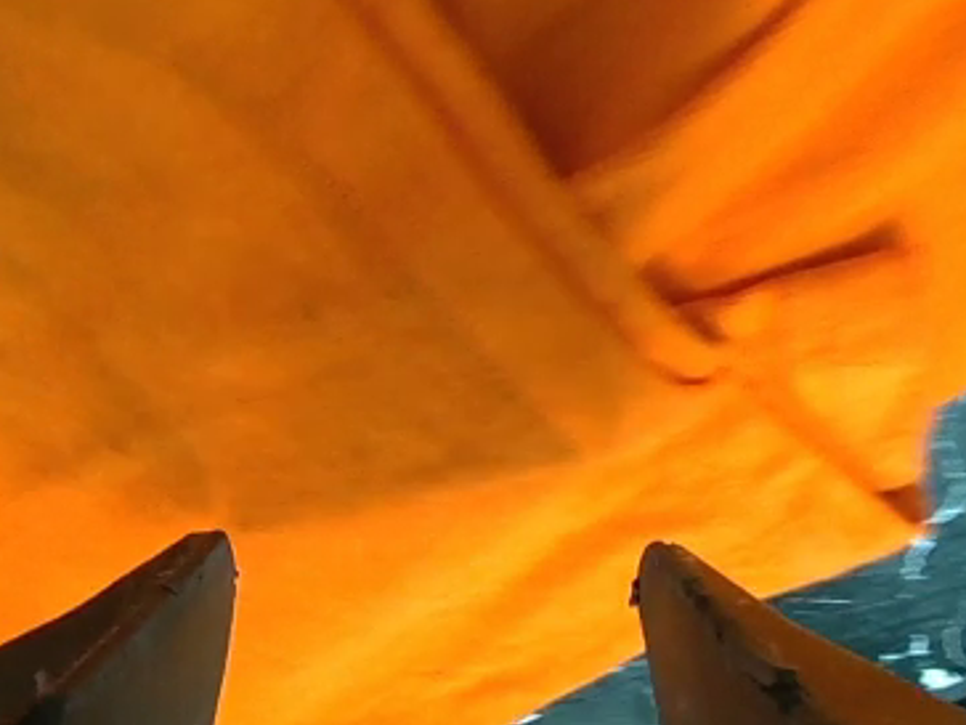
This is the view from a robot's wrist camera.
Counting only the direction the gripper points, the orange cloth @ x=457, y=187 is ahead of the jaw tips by 0.027 m.
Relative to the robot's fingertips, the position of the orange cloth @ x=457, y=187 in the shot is higher.
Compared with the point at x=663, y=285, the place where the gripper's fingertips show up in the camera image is lower.
